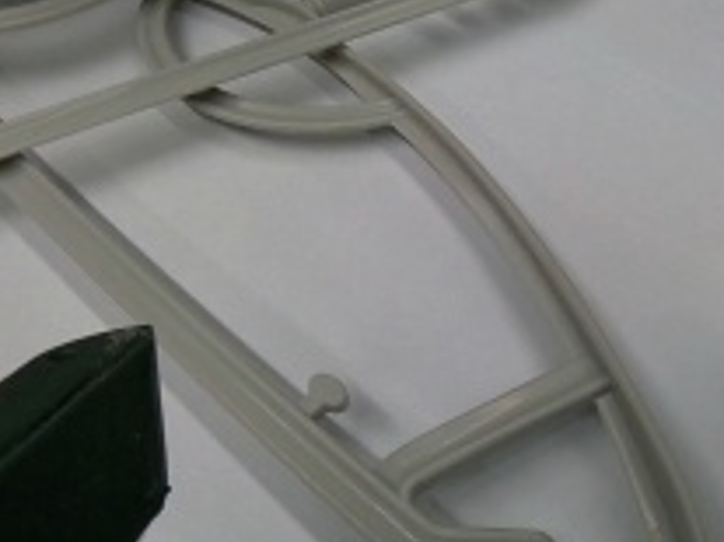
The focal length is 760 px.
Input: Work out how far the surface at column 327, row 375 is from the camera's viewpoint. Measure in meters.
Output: Approx. 0.176 m
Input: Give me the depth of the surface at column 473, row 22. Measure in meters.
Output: Approx. 0.254 m
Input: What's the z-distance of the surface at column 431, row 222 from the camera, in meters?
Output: Approx. 0.205 m
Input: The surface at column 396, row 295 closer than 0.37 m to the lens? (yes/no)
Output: Yes
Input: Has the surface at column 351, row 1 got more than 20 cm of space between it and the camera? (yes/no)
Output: Yes
